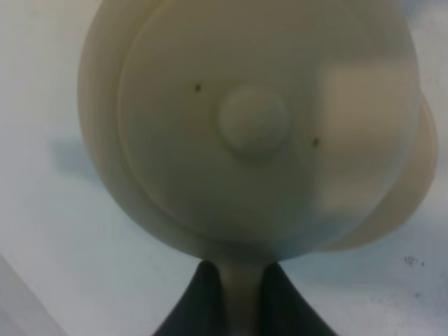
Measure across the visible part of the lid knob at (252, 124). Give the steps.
Actual span ≈ 1.5 cm
Edges: (251, 154), (254, 85)
Apparent span = √((254 - 251)² + (154 - 85)²) = 69 px
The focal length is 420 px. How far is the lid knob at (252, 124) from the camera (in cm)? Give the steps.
Depth = focal length · actual span / apparent span = 420 · 1.5 / 69 = 9.1 cm
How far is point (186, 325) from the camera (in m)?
0.088
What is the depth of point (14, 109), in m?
0.269
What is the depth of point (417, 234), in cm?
20.4
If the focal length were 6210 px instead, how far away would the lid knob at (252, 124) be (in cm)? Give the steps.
Depth = focal length · actual span / apparent span = 6210 · 1.5 / 69 = 135.0 cm
